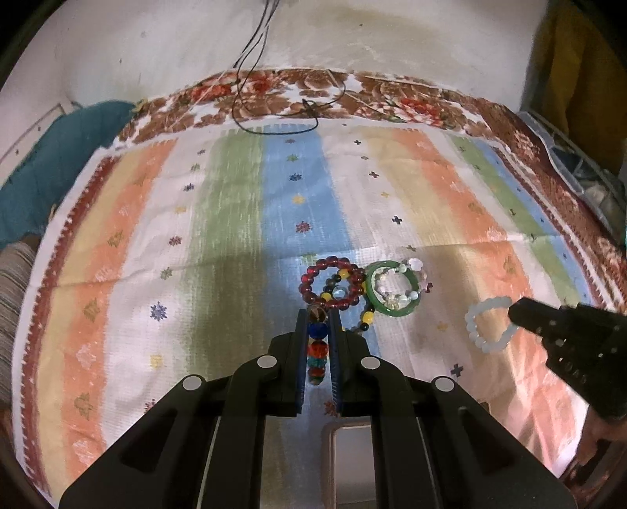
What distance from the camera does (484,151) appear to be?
22.30 inches

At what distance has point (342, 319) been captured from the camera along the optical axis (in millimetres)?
259

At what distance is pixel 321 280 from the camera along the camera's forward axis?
0.286 meters

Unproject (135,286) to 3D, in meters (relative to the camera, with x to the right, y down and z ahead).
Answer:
(-0.244, 0.037, 0.254)

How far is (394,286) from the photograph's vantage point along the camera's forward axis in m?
0.284

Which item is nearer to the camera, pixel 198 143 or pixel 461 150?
pixel 198 143

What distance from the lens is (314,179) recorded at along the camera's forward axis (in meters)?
0.396

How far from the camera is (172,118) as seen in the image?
1.727ft

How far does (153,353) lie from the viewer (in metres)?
0.209

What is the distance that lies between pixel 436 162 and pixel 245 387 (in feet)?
1.881

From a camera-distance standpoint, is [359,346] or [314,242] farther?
[314,242]

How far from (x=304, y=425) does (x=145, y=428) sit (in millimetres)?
192

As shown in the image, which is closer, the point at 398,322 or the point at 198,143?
the point at 398,322

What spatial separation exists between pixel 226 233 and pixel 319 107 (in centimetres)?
49.1

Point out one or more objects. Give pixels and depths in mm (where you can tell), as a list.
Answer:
- dark red bead bracelet (331, 283)
- yellow-and-dark bead bracelet (364, 319)
- multicoloured bead bracelet (317, 348)
- striped cloth (234, 219): 335 mm
- teal cushion (42, 176)
- green bangle (394, 294)

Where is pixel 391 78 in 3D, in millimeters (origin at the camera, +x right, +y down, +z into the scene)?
(273, -664, 677)

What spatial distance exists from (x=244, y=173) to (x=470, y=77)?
1052 millimetres

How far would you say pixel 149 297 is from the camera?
9.73 inches
